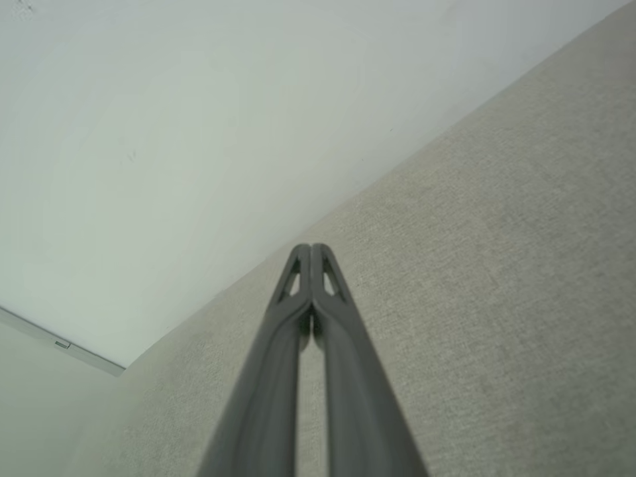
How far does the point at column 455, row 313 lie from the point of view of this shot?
20.6 centimetres.
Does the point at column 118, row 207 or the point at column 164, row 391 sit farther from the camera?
The point at column 118, row 207.
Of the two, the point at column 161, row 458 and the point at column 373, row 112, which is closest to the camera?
The point at column 161, row 458.
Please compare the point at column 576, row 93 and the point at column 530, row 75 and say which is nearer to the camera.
The point at column 576, row 93.
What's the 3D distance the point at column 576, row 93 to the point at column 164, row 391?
54.8 centimetres.
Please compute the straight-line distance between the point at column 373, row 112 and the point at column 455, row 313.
41.8 centimetres.
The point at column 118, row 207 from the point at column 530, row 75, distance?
69.6 centimetres.
